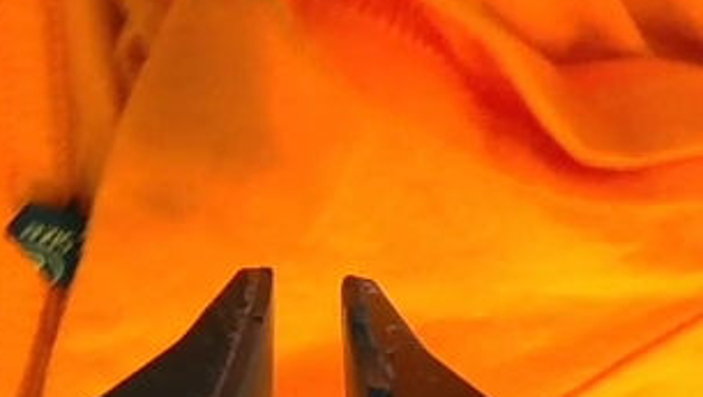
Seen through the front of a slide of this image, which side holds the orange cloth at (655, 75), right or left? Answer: Right
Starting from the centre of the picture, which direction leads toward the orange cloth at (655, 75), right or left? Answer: Right
